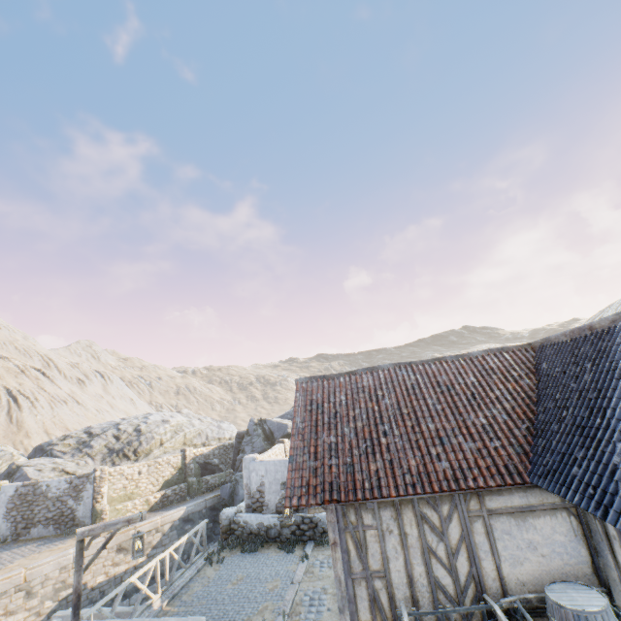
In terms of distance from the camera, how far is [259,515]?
13211 mm

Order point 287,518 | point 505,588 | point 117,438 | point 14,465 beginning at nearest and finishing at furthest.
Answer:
point 505,588
point 287,518
point 14,465
point 117,438

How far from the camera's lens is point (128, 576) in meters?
16.1

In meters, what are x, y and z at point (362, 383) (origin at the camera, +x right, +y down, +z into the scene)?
(1.69, 2.39, 10.11)

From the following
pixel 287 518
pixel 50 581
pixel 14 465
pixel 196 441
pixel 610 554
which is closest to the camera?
pixel 610 554

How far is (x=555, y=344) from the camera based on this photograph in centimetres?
856

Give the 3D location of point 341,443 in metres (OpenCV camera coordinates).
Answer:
(0.82, 3.58, 8.34)

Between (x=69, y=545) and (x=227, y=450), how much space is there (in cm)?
1231

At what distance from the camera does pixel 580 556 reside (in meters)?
6.18

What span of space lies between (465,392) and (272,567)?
887cm

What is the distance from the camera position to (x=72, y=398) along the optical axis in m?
59.7

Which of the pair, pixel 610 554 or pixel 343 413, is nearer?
pixel 610 554

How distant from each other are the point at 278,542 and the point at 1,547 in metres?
16.6

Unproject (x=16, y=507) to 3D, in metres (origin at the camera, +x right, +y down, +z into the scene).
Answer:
(-17.43, 11.69, 18.38)

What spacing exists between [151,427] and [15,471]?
32.5ft

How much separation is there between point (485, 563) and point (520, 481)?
5.93ft

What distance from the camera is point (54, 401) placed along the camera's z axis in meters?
53.2

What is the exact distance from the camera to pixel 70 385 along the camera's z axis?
219 ft

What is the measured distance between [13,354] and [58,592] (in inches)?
2913

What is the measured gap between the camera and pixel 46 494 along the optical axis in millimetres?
18594

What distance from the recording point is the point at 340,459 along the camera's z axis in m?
7.89

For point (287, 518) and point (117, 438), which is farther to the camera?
point (117, 438)
